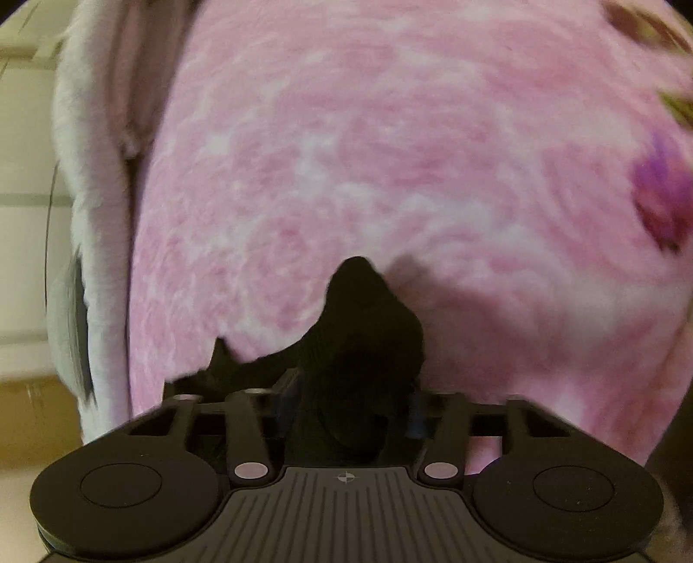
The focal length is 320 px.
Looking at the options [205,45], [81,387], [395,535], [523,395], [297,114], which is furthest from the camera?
[81,387]

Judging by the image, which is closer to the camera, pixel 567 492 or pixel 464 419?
pixel 567 492

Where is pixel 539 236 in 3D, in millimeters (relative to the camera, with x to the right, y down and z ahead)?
(103, -33, 151)

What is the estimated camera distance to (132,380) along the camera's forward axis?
26.53 inches

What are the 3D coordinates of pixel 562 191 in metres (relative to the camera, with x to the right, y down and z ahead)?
(0.114, -0.057, 0.139)

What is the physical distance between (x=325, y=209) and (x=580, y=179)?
0.186 meters

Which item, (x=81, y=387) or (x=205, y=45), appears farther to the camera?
(x=81, y=387)

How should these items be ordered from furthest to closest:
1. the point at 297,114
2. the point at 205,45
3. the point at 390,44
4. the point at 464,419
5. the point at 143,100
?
the point at 143,100
the point at 205,45
the point at 297,114
the point at 390,44
the point at 464,419

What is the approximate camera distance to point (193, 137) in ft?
1.401

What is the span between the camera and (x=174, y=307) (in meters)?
0.477

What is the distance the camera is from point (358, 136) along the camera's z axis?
0.224 meters

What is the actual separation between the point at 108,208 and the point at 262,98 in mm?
457

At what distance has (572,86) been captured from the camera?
0.121 metres

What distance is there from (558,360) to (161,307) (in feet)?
1.941

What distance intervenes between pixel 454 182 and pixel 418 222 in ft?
0.115

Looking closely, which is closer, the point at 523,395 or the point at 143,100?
the point at 523,395

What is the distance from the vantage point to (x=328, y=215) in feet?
0.815

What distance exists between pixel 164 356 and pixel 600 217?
0.645 m

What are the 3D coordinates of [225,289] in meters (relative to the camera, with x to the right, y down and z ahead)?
(-0.153, -0.010, 0.370)

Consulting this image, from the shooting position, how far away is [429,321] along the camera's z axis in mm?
197

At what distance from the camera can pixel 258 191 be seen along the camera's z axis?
31.5 centimetres

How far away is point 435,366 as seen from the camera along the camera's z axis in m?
0.195

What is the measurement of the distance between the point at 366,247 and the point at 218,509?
7.84 inches
